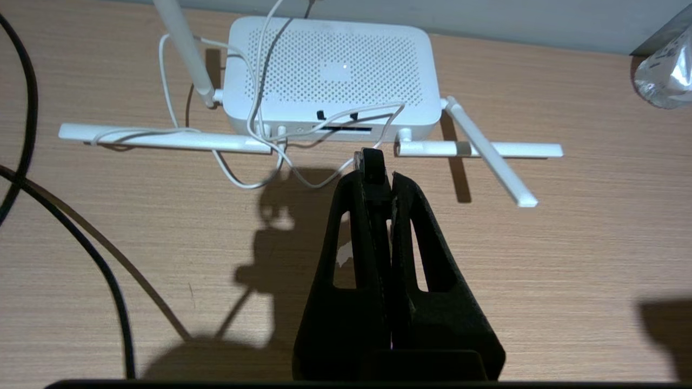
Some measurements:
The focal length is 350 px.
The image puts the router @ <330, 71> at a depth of 33cm.
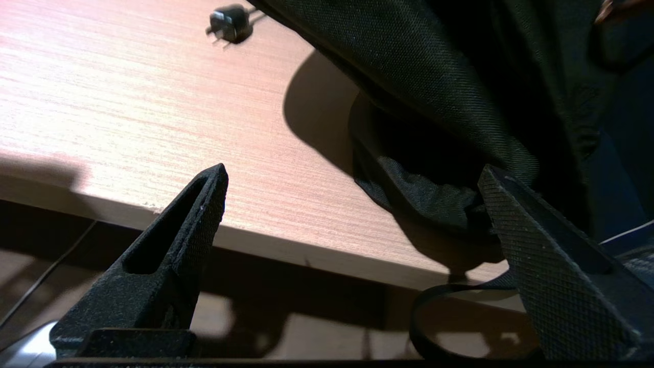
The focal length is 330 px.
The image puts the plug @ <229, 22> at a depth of 32cm.
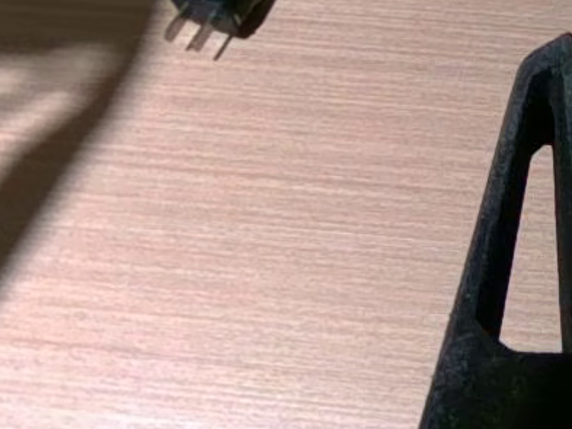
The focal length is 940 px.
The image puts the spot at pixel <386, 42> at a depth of 36cm.
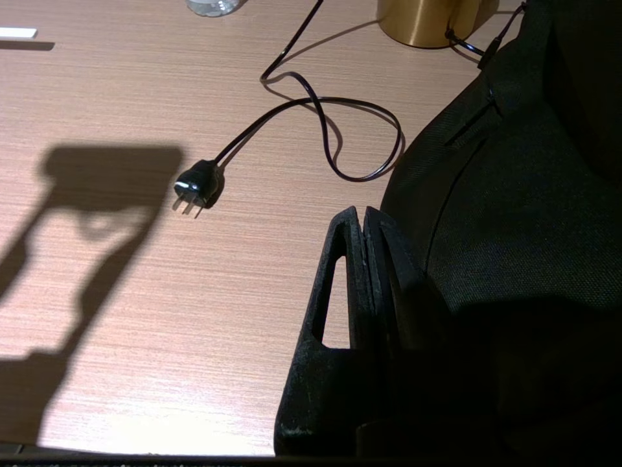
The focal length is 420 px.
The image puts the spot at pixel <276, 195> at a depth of 37cm.
